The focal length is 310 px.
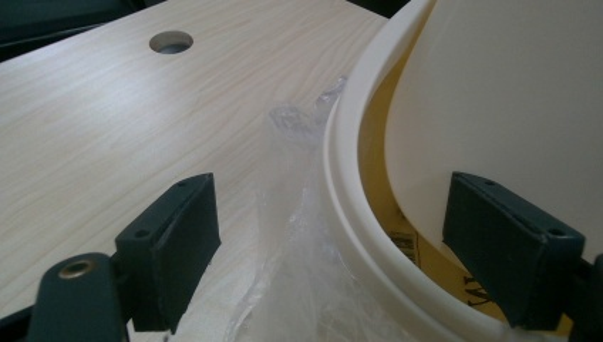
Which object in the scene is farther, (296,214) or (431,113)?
(296,214)

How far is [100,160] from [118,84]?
0.099 meters

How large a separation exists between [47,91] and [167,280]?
332 mm

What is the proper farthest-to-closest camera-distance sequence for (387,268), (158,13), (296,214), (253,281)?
(158,13) > (253,281) > (296,214) > (387,268)

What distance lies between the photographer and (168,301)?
0.069 m

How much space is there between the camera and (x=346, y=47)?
39.0 centimetres

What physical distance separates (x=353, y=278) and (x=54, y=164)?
0.268 m

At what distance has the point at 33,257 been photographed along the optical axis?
0.676 feet

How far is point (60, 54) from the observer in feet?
1.094

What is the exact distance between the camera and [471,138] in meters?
0.108

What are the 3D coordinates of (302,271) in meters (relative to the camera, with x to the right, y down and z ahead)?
(0.000, 0.041, 0.125)

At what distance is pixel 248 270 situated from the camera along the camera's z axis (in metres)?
0.213

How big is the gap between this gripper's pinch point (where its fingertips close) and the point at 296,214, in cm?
5.0

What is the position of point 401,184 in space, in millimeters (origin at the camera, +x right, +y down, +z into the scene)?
(34, 4, 104)

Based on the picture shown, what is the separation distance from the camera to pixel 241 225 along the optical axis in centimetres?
23.2

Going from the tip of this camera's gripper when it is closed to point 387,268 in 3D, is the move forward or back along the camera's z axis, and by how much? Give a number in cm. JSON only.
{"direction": "back", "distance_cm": 2.7}

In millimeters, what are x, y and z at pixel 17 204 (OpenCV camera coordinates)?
(-211, 25, 227)

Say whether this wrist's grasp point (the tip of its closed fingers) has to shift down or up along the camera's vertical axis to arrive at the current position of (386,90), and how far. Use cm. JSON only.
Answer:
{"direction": "up", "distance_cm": 3.5}

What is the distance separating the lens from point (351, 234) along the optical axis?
0.310 ft

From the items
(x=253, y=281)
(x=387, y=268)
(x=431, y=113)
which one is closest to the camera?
(x=387, y=268)

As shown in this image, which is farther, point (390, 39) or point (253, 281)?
point (253, 281)

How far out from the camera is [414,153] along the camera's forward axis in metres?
0.107

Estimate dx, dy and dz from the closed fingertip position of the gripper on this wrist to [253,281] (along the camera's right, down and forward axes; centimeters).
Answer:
(-4.2, 6.7, 9.5)

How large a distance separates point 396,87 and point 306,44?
1.020 feet

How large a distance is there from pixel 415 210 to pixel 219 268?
15.6cm

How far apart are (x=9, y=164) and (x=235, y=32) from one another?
27.0 cm

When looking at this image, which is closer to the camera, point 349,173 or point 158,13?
point 349,173
